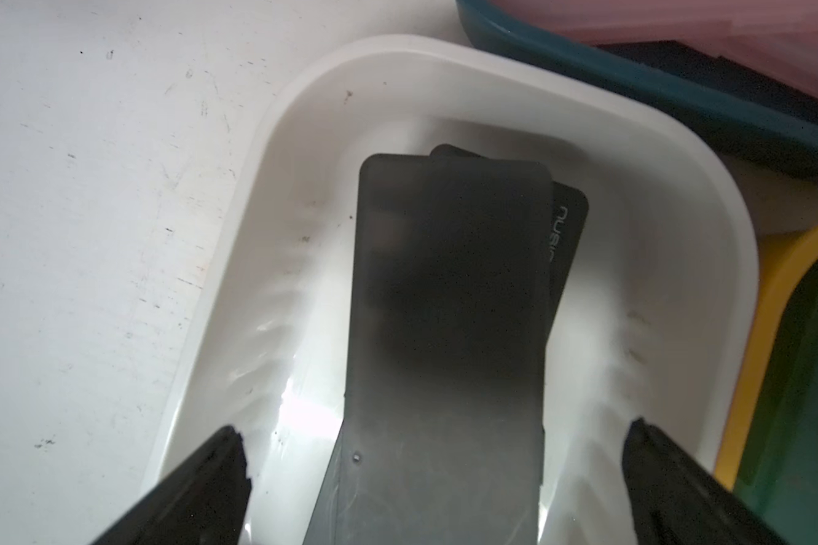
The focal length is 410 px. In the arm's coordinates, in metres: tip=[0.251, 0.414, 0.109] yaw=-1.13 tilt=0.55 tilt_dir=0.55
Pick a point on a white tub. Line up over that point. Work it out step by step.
White tub: at (647, 372)
Going straight down, the gripper lands at: (443, 386)
Offset right in the picture ≈ 0.077 m
Offset up in the picture ≈ -0.001 m
Picture right, in the arm's axes = (cos(yaw), sin(yaw)) = (cos(-1.13), sin(-1.13)) = (0.427, -0.904)
Picture up, in the arm's axes = (-sin(yaw), cos(yaw)) = (0.904, 0.427)
Move = offset right × picture right + offset up × picture up = 0.077 × (0.427, -0.904) + (-0.001) × (0.904, 0.427) = (0.032, -0.070) m
New position = tip + move = (0.251, 0.414) + (0.032, -0.070) = (0.283, 0.344) m
Distance to move = √(0.032² + (-0.070)²) = 0.077 m
Already lined up (within 0.02 m)? 0.077 ≥ 0.02, so no
